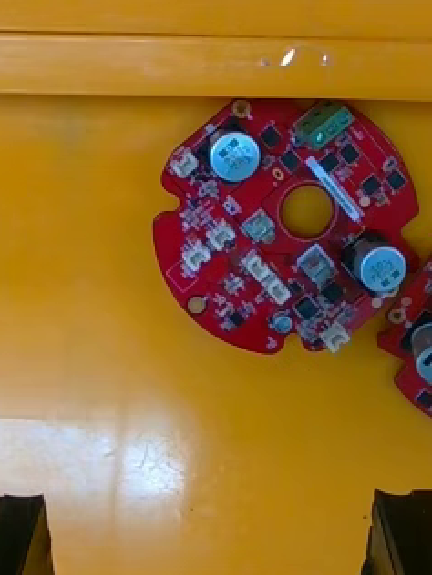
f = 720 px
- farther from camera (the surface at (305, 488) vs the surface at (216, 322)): The surface at (305, 488).
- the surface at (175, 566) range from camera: 12.7 in.
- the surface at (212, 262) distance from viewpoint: 9.9 in.
